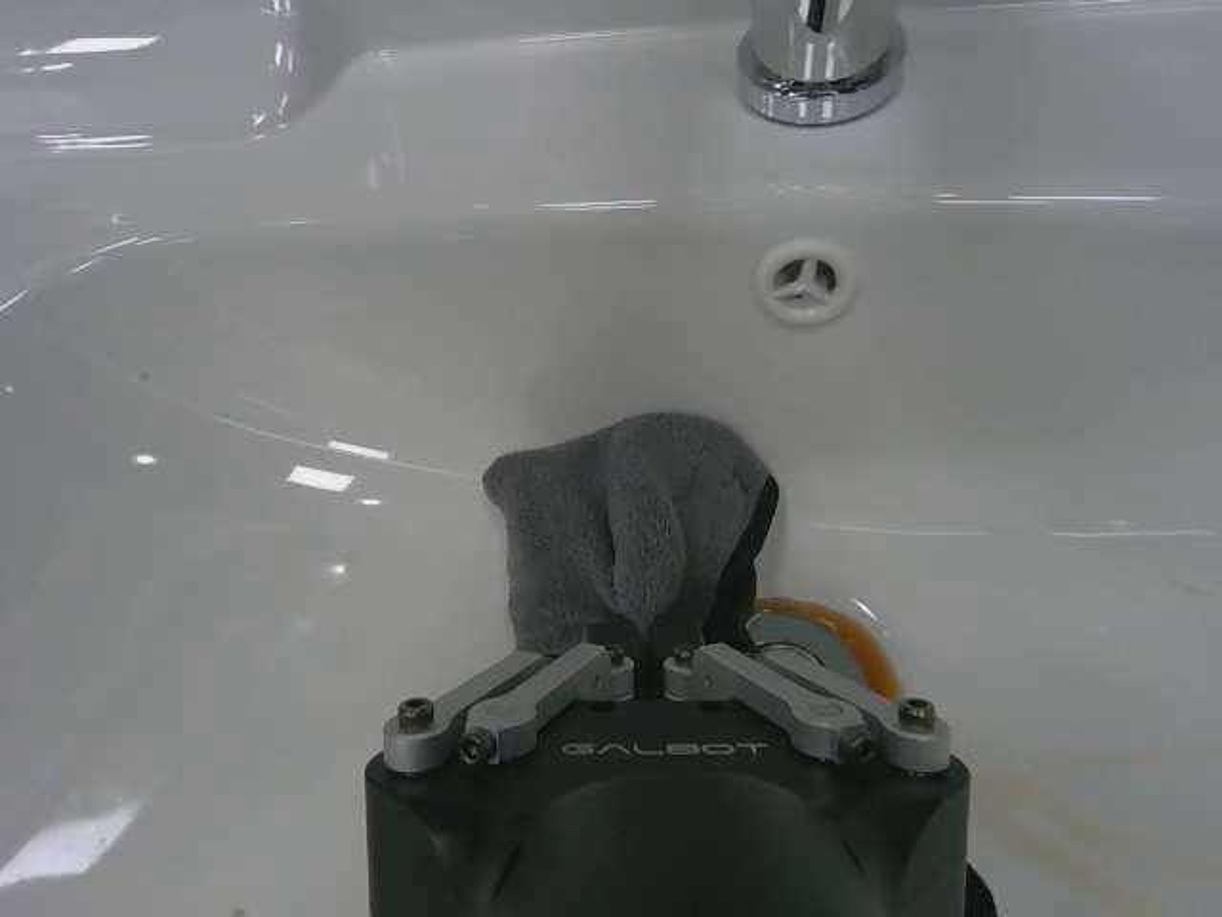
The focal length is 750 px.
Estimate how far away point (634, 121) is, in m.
0.242
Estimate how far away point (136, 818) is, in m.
0.251
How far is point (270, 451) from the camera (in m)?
0.281
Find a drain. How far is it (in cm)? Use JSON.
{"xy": [821, 640], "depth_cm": 26.0}
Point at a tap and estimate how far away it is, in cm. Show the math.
Position in the image: (821, 48)
Edge pixels: (737, 63), (900, 63)
Size in pixels = 900 − 737 = 163 px
True size ≈ 4.8 cm
Distance = focal length × true size / size in pixels = 750 × 4.8 / 163 = 22.1 cm
